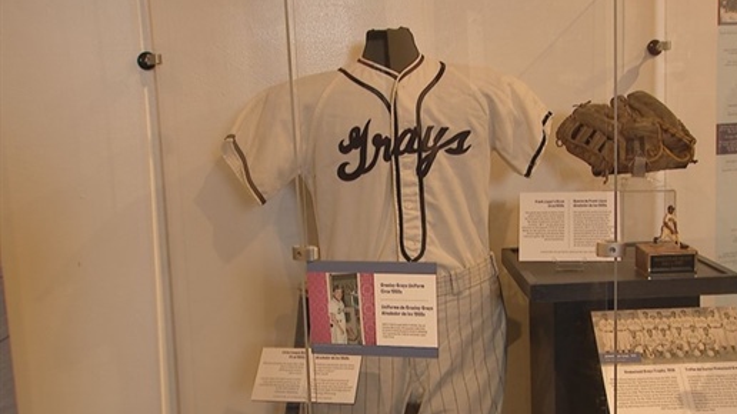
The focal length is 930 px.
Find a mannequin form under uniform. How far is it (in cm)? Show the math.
Location: (390, 47)
Edge pixels: (366, 44), (419, 52)
Size in the image = sqrt((419 - 366)^2 + (52 - 44)^2) = 54 px
Physical size: about 11.8 cm
Distance = focal length * physical size / size in the image = 930 * 11.8 / 54 = 203.2 cm
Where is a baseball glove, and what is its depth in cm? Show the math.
Location: (627, 136)
Edge pixels: (557, 130), (694, 142)
Size in the image = sqrt((694 - 557)^2 + (142 - 130)^2) = 138 px
Physical size: about 30.4 cm
Distance = focal length * physical size / size in the image = 930 * 30.4 / 138 = 204.9 cm
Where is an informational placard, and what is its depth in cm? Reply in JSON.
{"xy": [679, 364], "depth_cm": 193.7}
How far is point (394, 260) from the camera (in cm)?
199.3
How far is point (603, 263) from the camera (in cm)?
200.9
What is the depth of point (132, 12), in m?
2.305
